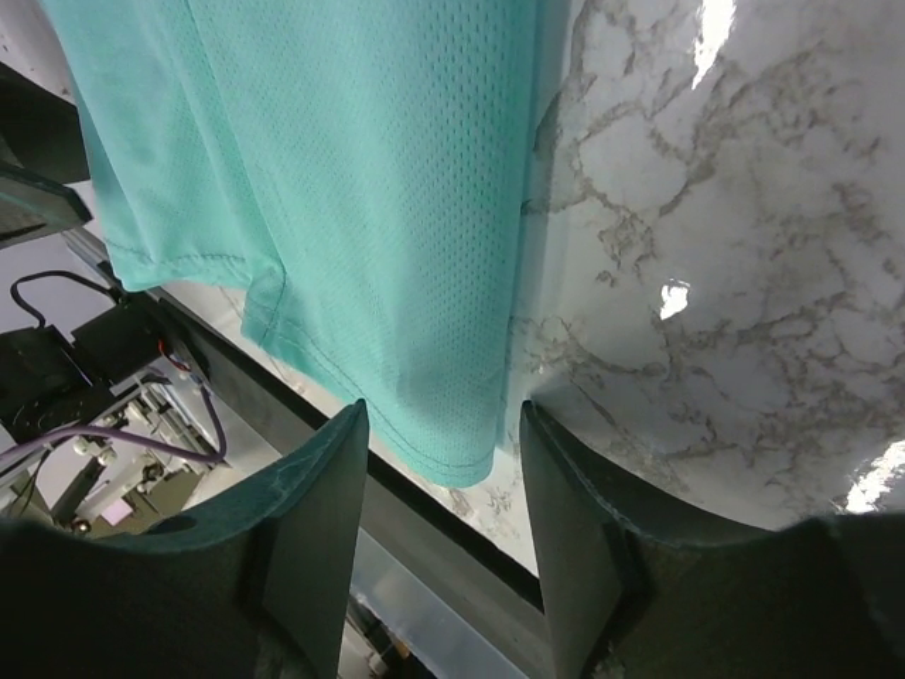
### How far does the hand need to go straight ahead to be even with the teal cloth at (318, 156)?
3 centimeters or so.

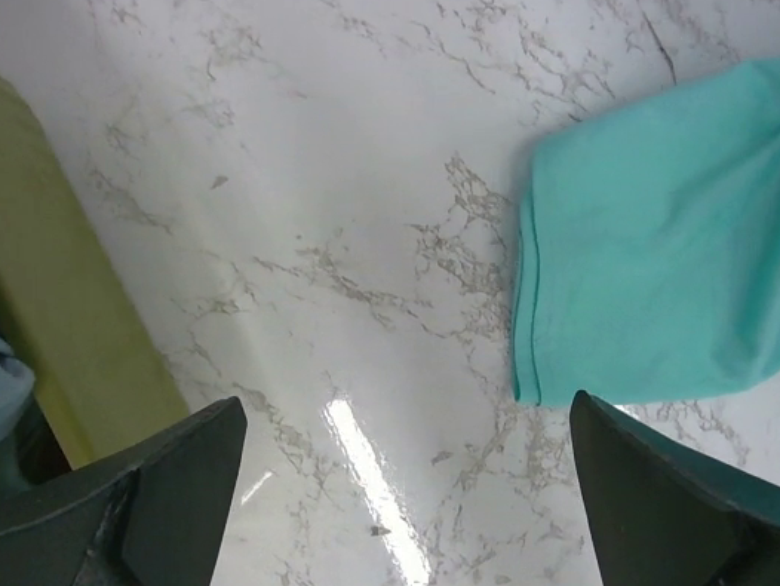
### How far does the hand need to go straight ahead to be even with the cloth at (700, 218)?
21 centimeters or so.

